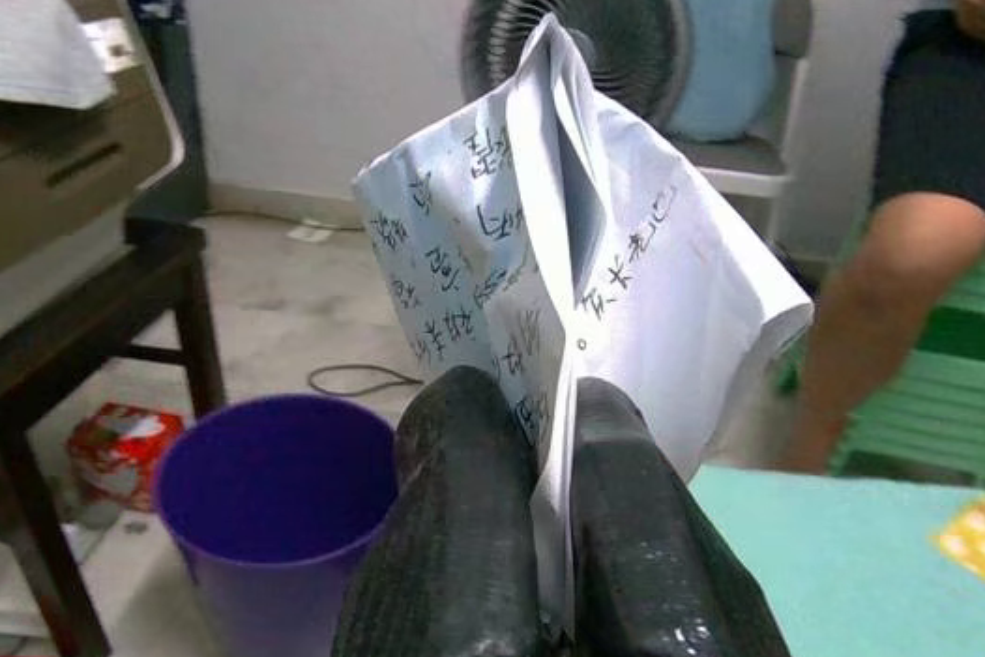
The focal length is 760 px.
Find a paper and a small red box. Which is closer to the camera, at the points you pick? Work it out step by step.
Paper: at (555, 246), depth ~ 8.6 cm
Small red box: at (117, 446), depth ~ 109.2 cm
Compare the depths: 8.6 < 109.2
Closer: paper
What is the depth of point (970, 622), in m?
0.53
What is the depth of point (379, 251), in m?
0.12
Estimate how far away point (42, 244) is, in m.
0.68
